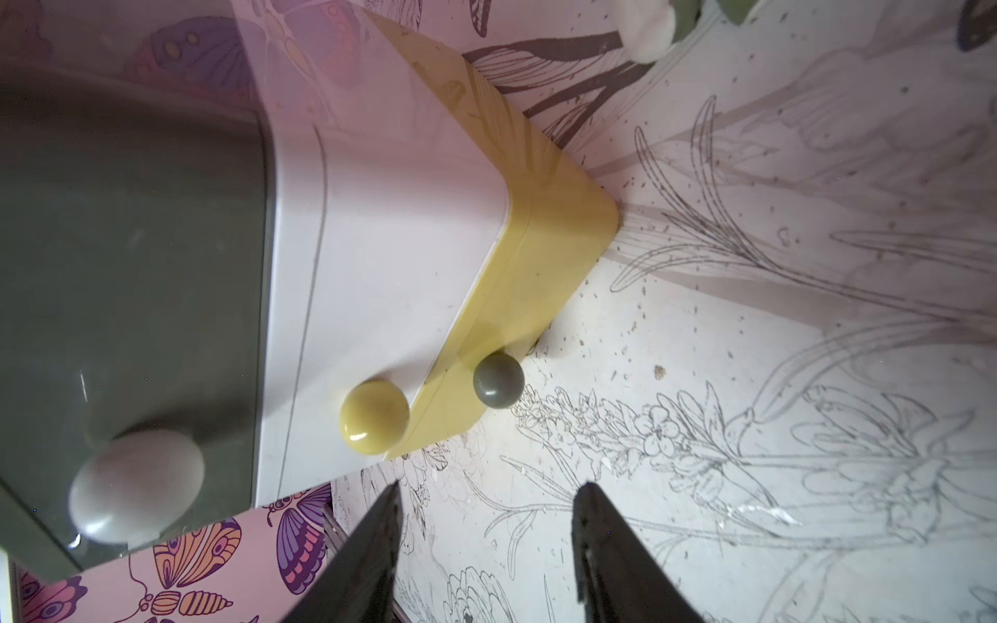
How far is the grey knob at (498, 384) from me, looking through this camera? Reply in plain English. -> Maybe 0.183 m.
Would the grey knob at (498, 384) make it through a 0.04 m-wide passage? -> yes
distance from the grey knob at (498, 384) to the white knob at (138, 489)? Reply in plain English. -> I get 0.134 m.
